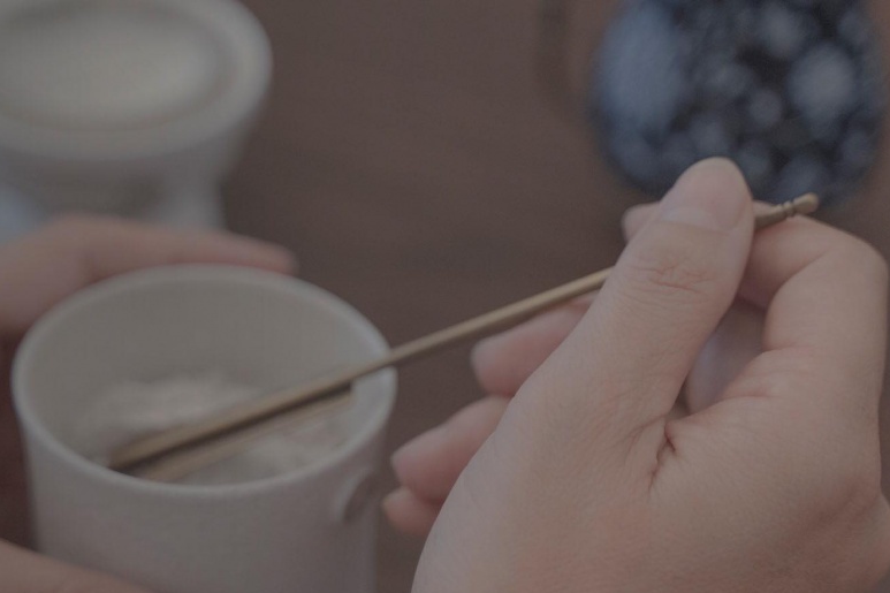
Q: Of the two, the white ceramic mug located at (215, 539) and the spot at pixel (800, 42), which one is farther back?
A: The spot at pixel (800, 42)
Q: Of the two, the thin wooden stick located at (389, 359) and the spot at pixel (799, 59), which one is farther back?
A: The spot at pixel (799, 59)
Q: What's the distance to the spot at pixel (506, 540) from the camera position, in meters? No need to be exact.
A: 0.35 m
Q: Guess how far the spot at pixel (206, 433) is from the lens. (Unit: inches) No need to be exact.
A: 16 in
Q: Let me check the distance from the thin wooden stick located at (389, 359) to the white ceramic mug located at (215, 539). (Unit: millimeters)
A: 51 mm
